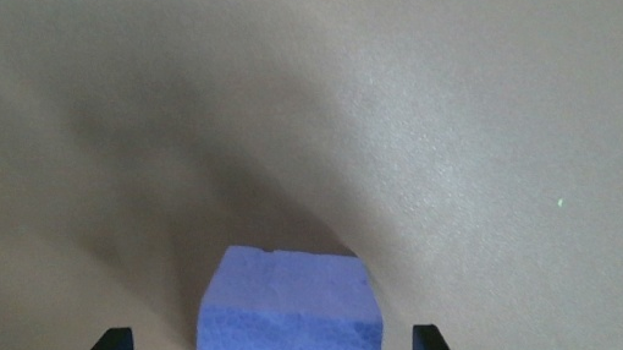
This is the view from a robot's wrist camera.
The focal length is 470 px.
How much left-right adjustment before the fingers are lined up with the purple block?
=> Right by 0.6 centimetres
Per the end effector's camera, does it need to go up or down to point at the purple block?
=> Up
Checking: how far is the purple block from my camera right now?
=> 14.8 centimetres
